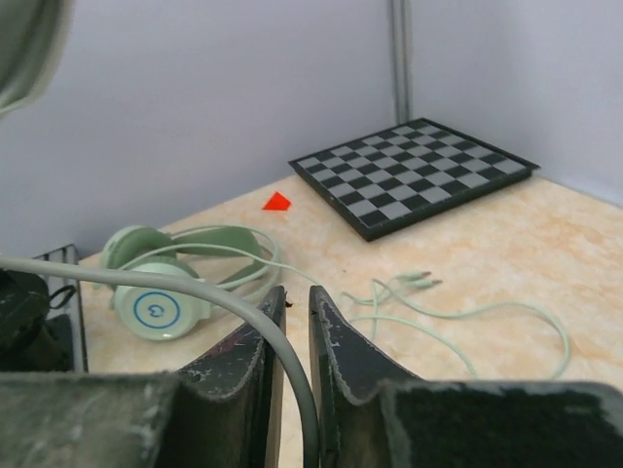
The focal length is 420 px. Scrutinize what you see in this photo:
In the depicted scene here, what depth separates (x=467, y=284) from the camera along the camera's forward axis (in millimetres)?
508

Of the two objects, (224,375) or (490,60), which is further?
(490,60)

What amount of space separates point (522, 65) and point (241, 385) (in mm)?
748

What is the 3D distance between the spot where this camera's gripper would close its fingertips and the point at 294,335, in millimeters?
352

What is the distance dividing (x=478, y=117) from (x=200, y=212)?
55.7 cm

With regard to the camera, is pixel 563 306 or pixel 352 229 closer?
pixel 563 306

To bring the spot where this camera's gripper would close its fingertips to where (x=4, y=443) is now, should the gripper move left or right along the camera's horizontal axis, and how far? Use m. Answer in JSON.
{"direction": "left", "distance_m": 0.018}

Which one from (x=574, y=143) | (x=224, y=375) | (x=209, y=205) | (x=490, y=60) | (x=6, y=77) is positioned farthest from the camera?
(x=209, y=205)

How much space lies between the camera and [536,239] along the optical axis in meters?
0.554

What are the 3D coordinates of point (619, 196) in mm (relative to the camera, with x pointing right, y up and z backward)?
(440, 53, -597)

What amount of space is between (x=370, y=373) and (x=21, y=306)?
0.449m

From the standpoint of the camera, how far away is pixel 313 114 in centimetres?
85.1

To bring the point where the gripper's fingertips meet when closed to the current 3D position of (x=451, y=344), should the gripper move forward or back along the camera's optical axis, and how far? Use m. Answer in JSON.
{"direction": "forward", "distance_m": 0.288}

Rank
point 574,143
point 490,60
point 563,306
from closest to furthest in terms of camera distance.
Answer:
point 563,306, point 574,143, point 490,60

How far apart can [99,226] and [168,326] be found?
1.176 ft

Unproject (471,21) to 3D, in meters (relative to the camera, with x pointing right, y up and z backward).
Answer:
(0.272, 0.360, -0.713)

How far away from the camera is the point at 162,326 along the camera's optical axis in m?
0.490

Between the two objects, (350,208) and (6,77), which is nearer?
(6,77)

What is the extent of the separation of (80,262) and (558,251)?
0.718 m

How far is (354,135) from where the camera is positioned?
0.918 meters

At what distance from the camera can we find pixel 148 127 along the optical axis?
717 mm

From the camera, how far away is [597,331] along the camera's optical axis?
1.384 feet

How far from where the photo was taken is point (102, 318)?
1.871 feet

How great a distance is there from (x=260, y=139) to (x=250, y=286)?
36.6cm

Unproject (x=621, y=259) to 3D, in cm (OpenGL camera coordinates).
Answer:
(37.0, -3.1, -49.8)

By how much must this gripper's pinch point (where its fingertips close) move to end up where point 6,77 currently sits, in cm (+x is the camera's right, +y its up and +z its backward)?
(-10.5, 7.8, -0.1)

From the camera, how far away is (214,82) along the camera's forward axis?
0.735 meters
